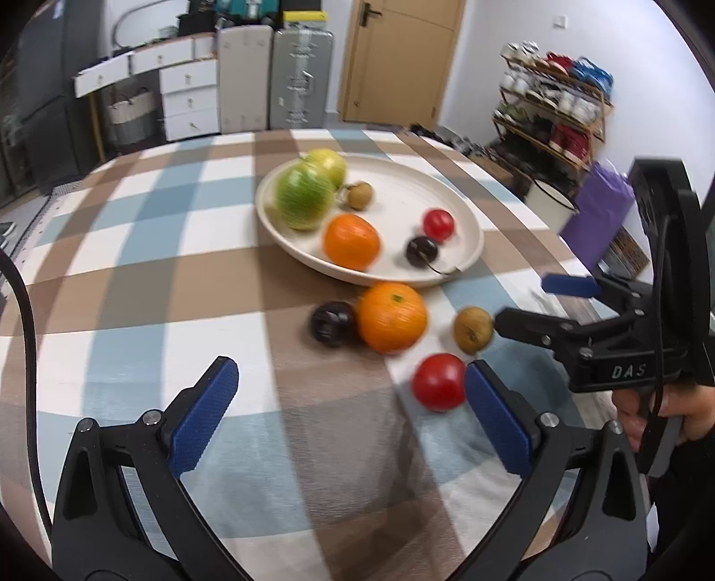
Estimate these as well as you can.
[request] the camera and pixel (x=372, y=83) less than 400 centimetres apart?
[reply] Yes
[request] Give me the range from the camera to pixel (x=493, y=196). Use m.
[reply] 0.348 metres
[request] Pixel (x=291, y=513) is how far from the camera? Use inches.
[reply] 3.5 inches
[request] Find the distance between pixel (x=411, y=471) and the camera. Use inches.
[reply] 4.4 inches
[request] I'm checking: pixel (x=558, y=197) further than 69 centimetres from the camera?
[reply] Yes
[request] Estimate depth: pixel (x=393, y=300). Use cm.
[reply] 14.4 centimetres
